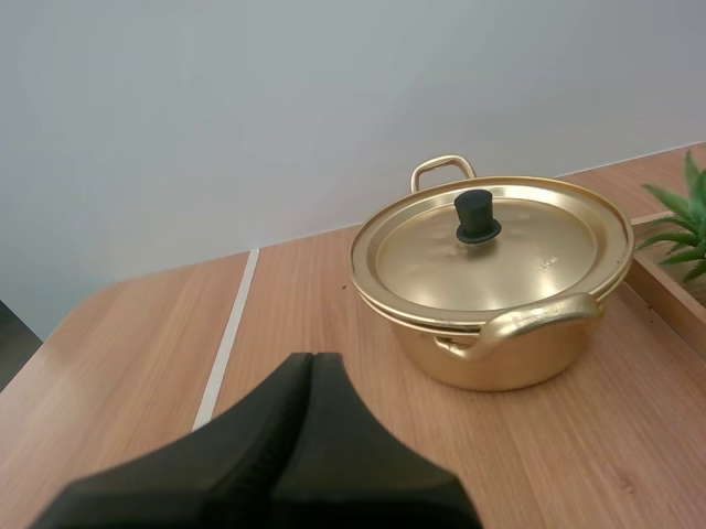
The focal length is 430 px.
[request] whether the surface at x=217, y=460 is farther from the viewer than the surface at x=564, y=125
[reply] no
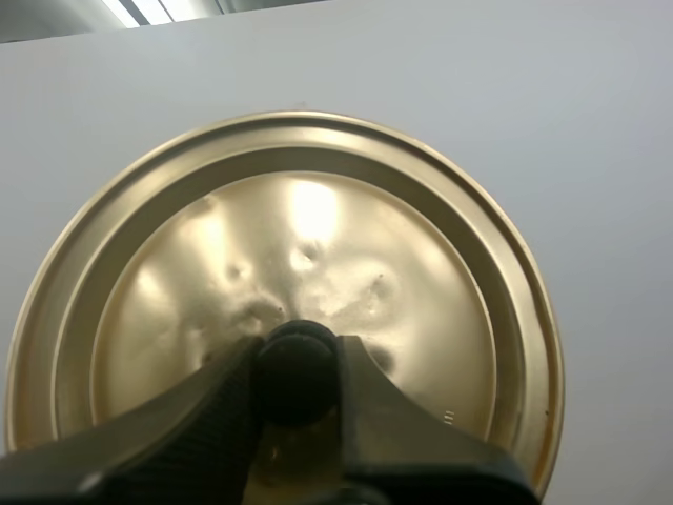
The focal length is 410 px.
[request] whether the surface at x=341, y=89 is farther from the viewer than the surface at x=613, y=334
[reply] yes
